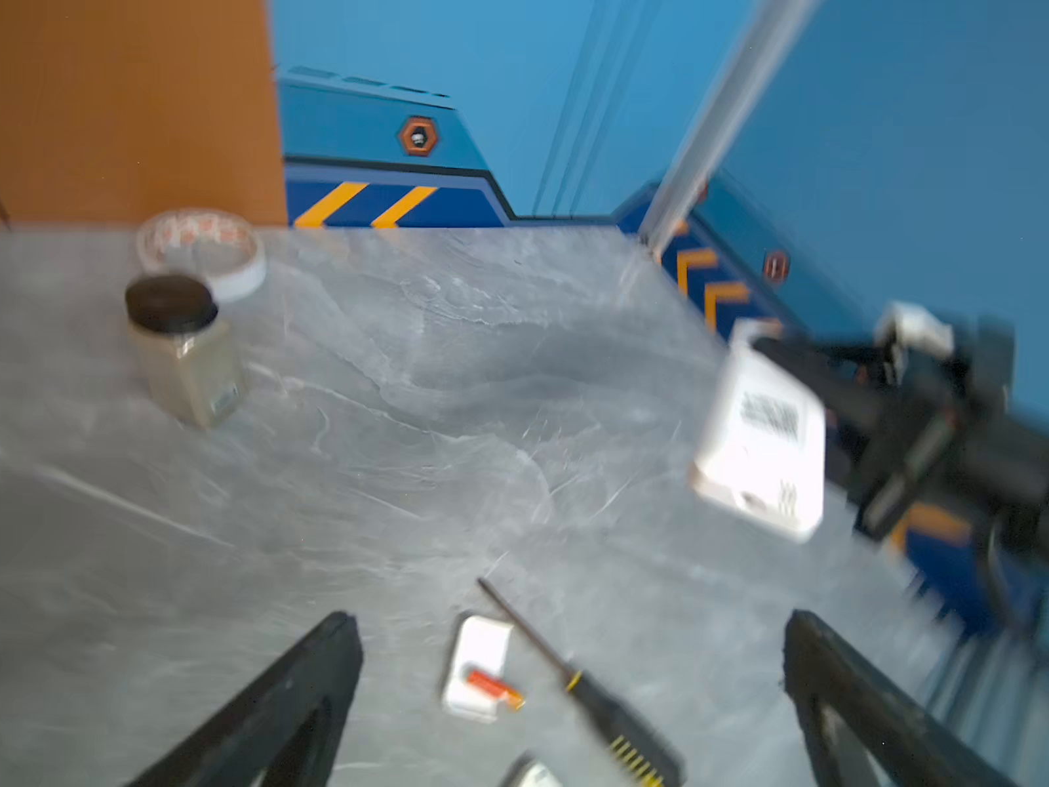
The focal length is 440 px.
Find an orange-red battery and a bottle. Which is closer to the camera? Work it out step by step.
Orange-red battery: at (494, 686), depth ≈ 30.6 cm
Bottle: at (179, 334), depth ≈ 27.6 cm
Comparison: 27.6 < 30.6
Answer: bottle
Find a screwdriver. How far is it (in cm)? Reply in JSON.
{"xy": [630, 736], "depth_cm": 31.1}
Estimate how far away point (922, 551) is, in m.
0.592
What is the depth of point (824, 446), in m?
0.227
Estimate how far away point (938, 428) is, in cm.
19.1
